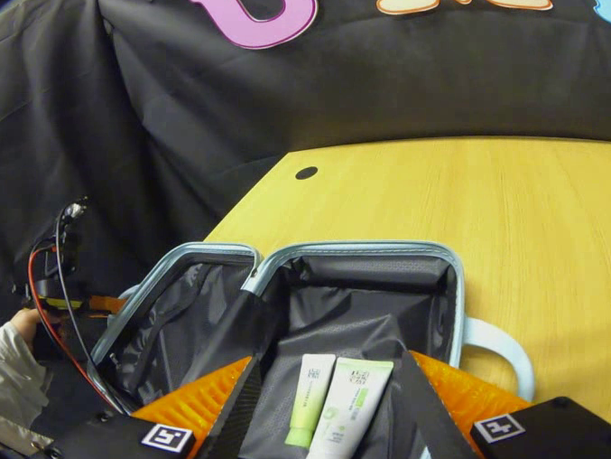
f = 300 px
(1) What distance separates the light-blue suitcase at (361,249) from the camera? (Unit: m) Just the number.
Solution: 0.306
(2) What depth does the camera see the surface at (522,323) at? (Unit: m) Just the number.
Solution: 0.229
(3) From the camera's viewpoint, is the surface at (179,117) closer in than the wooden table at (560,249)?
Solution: No
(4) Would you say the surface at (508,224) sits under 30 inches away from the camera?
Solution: Yes
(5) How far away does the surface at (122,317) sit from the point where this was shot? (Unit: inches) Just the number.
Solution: 14.5
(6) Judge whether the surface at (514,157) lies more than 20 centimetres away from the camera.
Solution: Yes
